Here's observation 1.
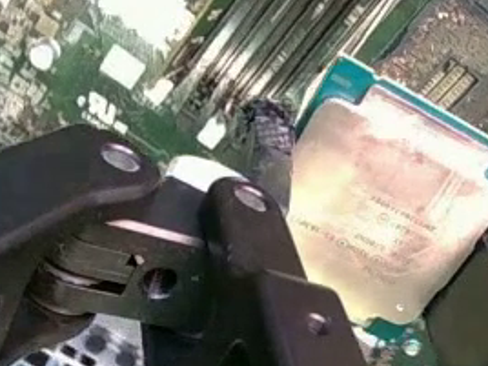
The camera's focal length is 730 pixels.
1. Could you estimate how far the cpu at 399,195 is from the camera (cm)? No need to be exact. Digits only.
14
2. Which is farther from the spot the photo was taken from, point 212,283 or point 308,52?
point 308,52
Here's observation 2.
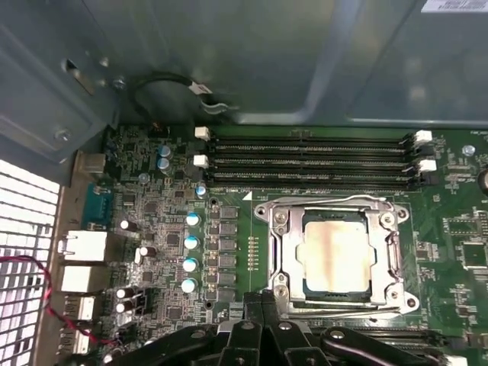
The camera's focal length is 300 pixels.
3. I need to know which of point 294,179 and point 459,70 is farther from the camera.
point 294,179
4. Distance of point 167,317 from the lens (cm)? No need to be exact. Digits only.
19
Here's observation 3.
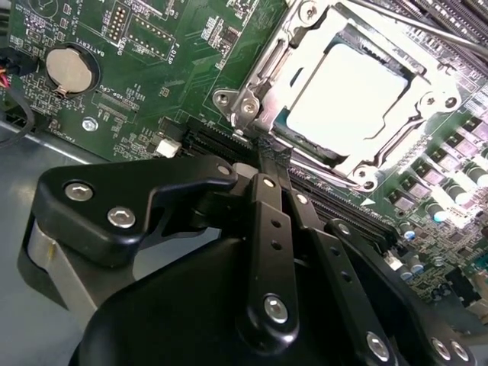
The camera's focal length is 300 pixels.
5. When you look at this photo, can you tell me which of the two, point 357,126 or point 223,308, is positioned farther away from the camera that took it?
point 357,126
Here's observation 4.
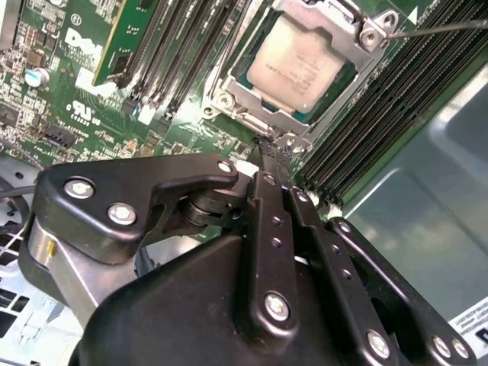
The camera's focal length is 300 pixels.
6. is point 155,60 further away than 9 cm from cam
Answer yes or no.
yes
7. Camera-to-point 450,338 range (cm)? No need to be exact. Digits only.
8
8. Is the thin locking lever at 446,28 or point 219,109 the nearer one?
thin locking lever at 446,28
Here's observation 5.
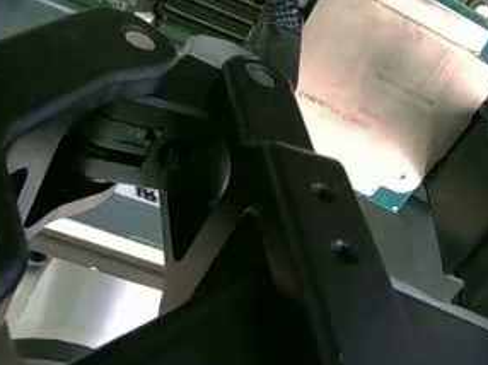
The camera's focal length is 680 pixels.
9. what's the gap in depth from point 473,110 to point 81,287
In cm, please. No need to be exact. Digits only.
28
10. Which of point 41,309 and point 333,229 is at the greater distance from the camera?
point 41,309
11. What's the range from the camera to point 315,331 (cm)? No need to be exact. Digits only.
7
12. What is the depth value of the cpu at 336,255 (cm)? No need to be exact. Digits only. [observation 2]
19
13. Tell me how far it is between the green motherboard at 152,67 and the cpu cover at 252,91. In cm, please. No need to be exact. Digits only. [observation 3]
5
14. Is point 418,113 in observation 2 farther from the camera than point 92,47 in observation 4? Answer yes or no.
yes
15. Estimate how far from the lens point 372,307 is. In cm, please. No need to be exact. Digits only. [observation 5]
7
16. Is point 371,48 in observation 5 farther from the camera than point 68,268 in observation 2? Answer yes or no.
no
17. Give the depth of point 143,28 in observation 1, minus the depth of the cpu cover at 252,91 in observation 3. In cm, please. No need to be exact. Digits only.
13
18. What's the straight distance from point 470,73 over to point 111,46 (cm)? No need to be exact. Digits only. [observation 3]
16
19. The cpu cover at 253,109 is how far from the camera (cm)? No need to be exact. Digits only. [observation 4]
18
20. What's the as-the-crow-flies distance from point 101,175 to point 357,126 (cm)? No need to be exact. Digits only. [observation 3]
11
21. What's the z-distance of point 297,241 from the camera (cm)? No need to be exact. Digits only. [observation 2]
19
